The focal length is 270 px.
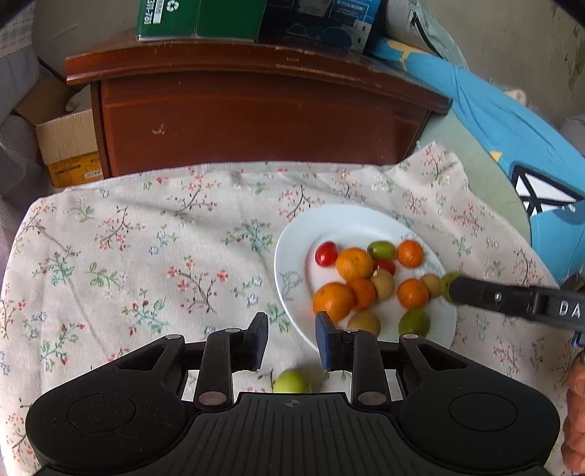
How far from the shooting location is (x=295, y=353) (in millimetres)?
204

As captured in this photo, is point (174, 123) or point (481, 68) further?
point (481, 68)

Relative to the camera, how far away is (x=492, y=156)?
28.4 cm

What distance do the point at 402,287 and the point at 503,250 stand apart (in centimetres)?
18.5

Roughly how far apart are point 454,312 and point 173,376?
28.0 centimetres

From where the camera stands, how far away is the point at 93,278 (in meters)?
0.196

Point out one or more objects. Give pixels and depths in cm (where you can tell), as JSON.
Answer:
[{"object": "white plate", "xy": [292, 252], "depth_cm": 25.4}, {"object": "brown wooden cabinet", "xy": [255, 121], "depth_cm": 27.9}, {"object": "cardboard box", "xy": [65, 146]}, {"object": "green fruit", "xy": [291, 381], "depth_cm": 16.9}]

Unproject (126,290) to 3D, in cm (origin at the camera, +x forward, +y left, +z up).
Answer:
(19.9, 14.2, -3.2)

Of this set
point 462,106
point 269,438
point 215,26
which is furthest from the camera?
point 462,106

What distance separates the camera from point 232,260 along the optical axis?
0.243 m

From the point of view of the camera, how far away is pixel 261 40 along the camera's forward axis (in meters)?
0.215

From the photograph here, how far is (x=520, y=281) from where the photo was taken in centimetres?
26.7

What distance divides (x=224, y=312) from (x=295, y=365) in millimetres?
70

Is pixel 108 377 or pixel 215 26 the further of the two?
pixel 215 26

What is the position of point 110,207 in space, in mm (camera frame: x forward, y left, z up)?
(244, 198, 48)

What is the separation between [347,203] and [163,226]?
212 mm

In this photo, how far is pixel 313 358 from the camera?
0.205 metres

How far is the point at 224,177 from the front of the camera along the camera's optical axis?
299 millimetres
